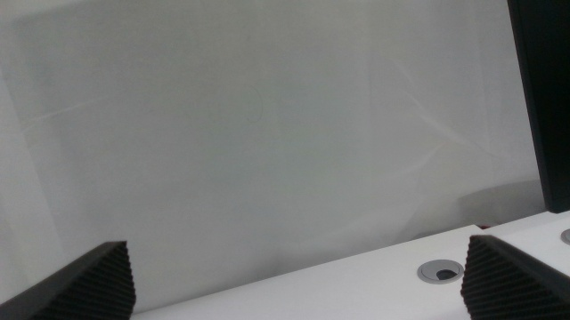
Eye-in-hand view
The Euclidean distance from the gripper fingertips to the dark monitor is 412mm.
